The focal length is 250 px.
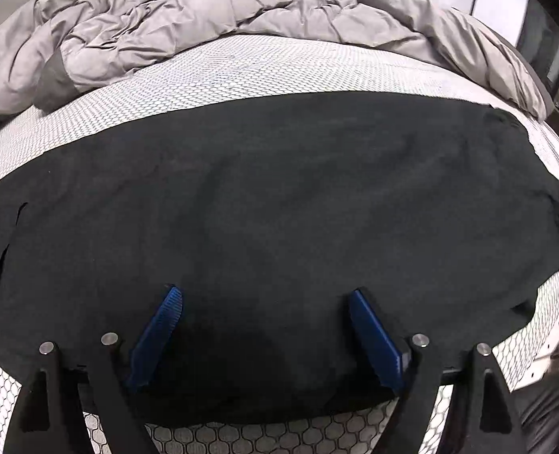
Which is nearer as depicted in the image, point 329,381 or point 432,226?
point 329,381

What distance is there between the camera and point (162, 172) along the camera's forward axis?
171mm

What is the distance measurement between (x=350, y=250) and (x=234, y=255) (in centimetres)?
7.0

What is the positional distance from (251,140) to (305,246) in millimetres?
96

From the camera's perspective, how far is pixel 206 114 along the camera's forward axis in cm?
20.6

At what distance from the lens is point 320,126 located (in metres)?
0.199

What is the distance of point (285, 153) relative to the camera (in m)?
0.182

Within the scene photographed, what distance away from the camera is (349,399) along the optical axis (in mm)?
100

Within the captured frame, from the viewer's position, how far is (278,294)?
0.133 m

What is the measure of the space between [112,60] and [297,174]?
0.434 metres

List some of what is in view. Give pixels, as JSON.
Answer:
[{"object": "honeycomb-patterned bed sheet", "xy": [263, 67]}, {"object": "crumpled grey duvet", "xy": [200, 15]}]

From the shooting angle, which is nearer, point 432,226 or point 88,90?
point 432,226

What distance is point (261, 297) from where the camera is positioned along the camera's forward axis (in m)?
0.131

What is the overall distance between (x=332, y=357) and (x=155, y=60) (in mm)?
522

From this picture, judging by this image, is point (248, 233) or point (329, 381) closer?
point (329, 381)

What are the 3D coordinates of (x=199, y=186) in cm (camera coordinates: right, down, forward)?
(-5.5, -2.8, 16.4)

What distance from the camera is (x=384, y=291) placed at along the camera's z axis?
0.132 meters

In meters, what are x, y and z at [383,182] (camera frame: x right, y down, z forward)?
(0.076, -0.033, 0.168)
